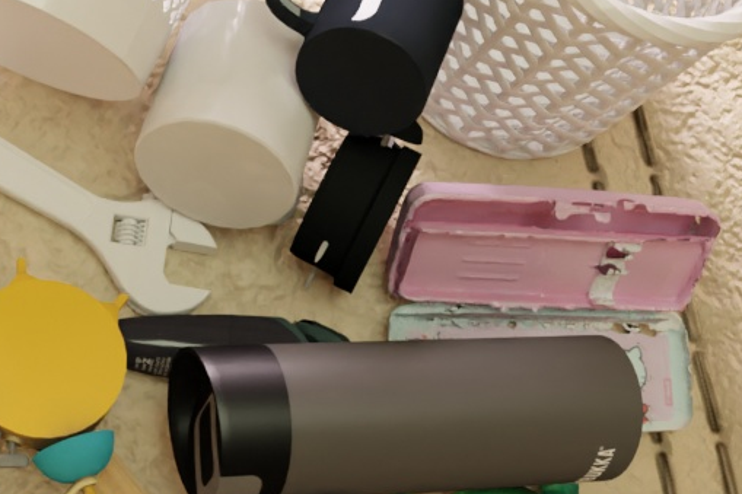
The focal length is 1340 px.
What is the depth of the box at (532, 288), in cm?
80.5
